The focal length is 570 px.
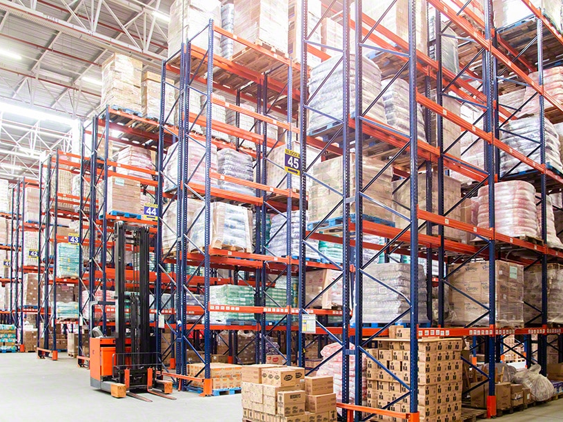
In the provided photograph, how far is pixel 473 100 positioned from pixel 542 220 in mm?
3366

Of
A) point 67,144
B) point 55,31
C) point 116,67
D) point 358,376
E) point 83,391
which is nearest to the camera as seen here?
point 358,376

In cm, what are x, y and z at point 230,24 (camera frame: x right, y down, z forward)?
(-110, -401, 1223)

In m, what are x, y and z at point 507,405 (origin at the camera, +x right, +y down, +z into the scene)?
(3.51, 3.03, 8.71)

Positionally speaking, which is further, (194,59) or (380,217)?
(194,59)

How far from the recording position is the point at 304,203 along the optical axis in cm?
836

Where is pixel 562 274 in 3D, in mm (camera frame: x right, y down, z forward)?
(5502, 1249, 10926)

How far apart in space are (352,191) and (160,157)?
568cm

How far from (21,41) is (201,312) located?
1352 cm

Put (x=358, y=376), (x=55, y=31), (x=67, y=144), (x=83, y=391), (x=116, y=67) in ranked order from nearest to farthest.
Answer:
(x=358, y=376) < (x=83, y=391) < (x=116, y=67) < (x=55, y=31) < (x=67, y=144)

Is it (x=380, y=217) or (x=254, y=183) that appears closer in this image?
(x=380, y=217)

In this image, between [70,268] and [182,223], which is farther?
[70,268]

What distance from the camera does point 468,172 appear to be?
32.2 ft

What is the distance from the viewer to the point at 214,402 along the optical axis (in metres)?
9.16

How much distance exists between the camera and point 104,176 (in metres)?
13.9

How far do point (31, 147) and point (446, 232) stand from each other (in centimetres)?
2213

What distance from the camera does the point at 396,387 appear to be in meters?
6.95

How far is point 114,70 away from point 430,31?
7886mm

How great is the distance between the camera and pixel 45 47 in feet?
65.3

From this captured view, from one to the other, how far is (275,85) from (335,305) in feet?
17.2

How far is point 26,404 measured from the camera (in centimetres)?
885

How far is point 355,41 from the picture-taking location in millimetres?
7510

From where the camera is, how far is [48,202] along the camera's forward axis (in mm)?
17446
